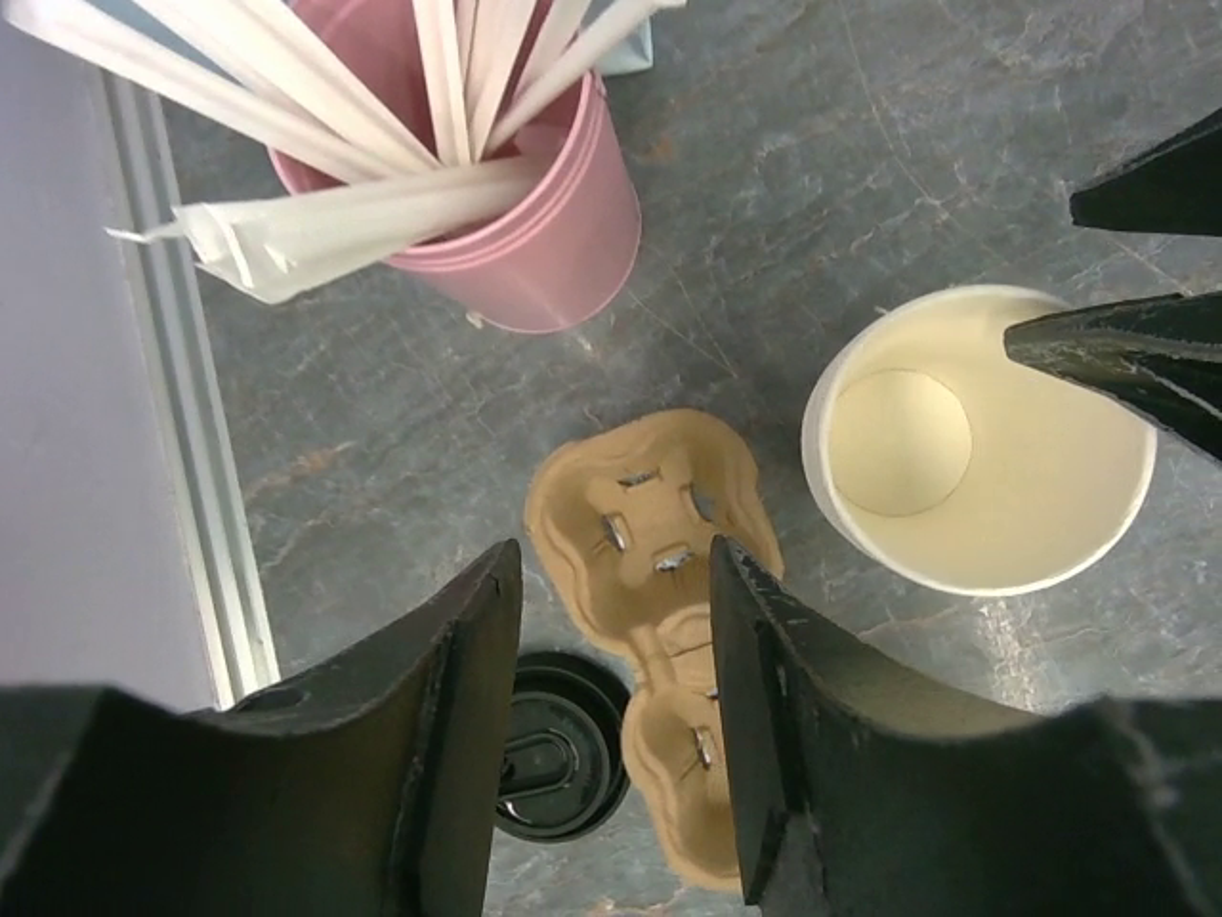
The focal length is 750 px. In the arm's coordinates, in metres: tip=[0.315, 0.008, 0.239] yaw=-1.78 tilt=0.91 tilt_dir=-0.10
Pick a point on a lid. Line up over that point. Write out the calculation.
Lid: pixel (562, 768)
Going straight down, the gripper lands at: (683, 511)
Offset right in the picture ≈ -0.057 m
Offset up in the picture ≈ -0.121 m
Picture right, in the arm's axes = (cos(yaw), sin(yaw)) = (cos(-1.78), sin(-1.78)) = (-0.208, -0.978)
Picture up, in the arm's axes = (-sin(yaw), cos(yaw)) = (0.978, -0.208)
Move = offset right * picture right + offset up * picture up = -0.057 * (-0.208, -0.978) + (-0.121) * (0.978, -0.208) = (-0.106, 0.081) m
New position = tip + move = (0.315, 0.008) + (-0.106, 0.081) = (0.209, 0.089) m
Length of the move = sqrt((-0.106)^2 + 0.081^2) = 0.133 m
Already lined up (within 0.02 m)? 0.133 >= 0.02, so no
